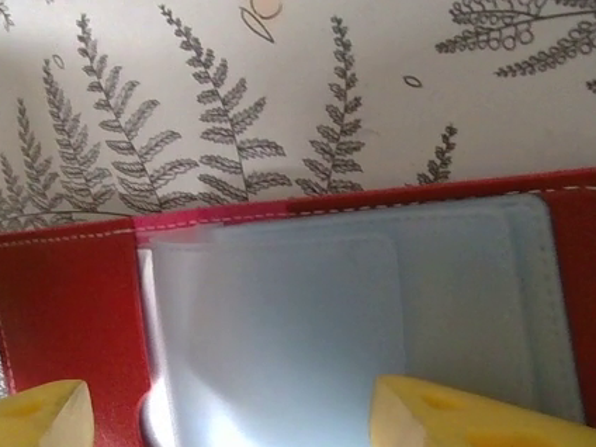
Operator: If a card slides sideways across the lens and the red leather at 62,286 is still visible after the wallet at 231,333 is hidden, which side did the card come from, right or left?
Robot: right
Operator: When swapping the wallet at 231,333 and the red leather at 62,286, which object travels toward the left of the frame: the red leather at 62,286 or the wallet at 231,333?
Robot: the wallet
